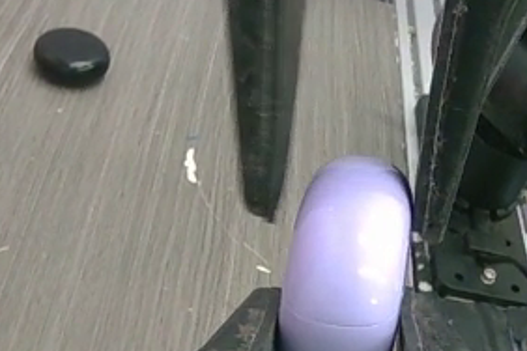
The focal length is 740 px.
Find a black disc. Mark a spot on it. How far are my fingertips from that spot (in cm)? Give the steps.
Where the fingertips would meet: at (331, 304), depth ≈ 14.9 cm
Black disc: at (70, 55), depth ≈ 48.5 cm
Forward = object depth - fingertip depth = 48.5 - 14.9 = 33.6 cm
Right of the fingertips ≈ -17.9 cm
Down from the fingertips ≈ -12.7 cm
Total distance = √(forward² + right² + down²) = √(33.6² + (-17.9)² + (-12.7)²) = 40.1 cm
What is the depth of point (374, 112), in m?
0.575
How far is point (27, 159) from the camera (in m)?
0.438
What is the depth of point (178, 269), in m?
0.418
